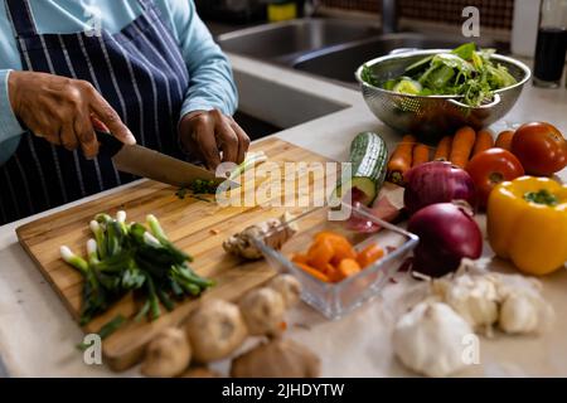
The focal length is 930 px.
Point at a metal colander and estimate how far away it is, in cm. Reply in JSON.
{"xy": [435, 106], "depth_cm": 130.2}
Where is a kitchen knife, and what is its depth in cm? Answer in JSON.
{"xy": [153, 164], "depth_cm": 121.9}
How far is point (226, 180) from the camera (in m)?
1.255
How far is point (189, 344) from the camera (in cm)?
91.9
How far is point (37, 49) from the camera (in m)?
1.258
